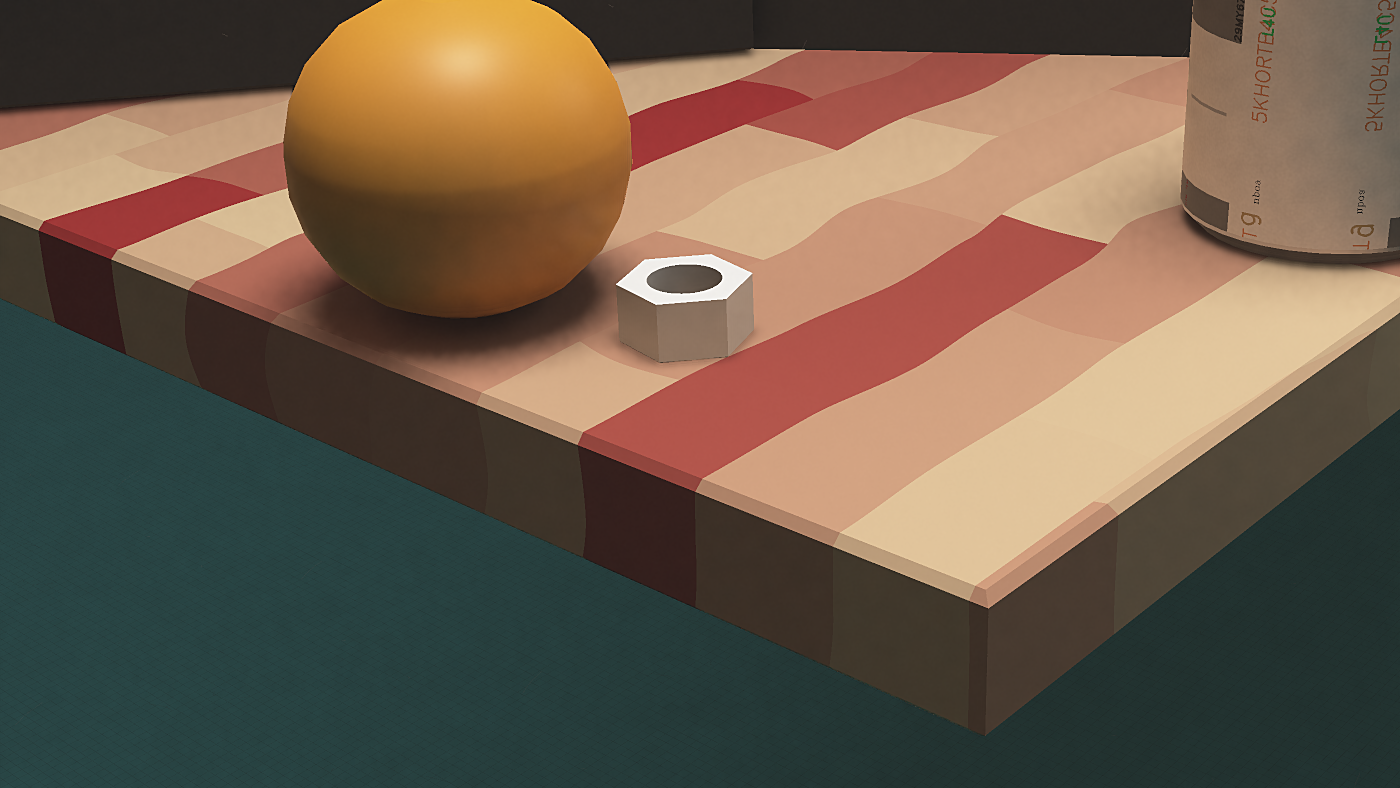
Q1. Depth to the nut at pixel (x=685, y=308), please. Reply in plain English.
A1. The nut at pixel (x=685, y=308) appears at a camera distance of 17.0 in.

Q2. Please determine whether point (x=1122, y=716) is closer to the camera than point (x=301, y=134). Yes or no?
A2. No.

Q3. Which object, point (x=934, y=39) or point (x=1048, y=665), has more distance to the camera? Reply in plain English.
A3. Between point (x=1048, y=665) and point (x=934, y=39), the one that lies farther from the camera is point (x=934, y=39).

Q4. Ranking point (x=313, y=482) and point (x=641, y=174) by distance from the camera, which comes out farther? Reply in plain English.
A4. From the camera's viewpoint, the farther of point (x=313, y=482) and point (x=641, y=174) is point (x=313, y=482).

